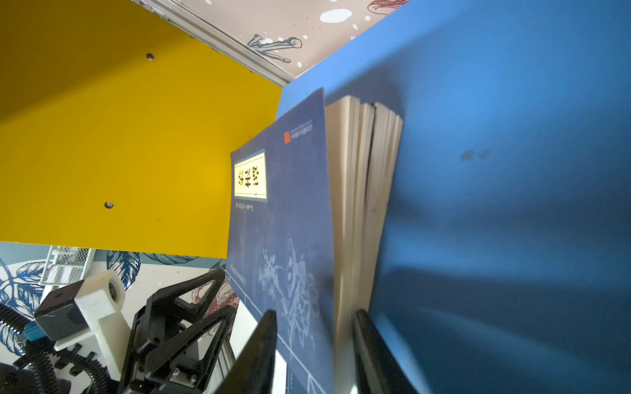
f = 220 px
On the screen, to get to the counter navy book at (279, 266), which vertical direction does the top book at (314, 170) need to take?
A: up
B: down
B
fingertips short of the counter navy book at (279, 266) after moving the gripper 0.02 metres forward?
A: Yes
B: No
A
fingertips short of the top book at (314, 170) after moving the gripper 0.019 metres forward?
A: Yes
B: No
A
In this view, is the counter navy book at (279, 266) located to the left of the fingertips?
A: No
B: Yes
B
